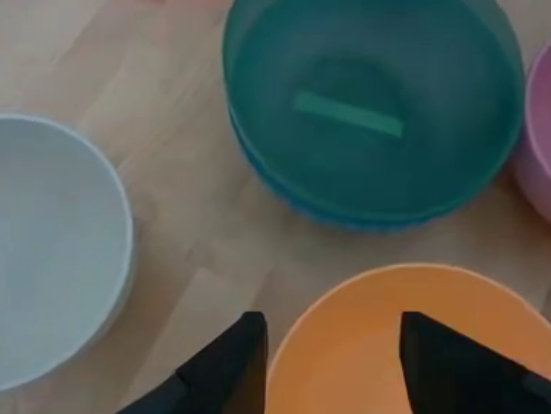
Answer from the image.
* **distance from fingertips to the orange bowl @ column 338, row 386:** 195 mm.
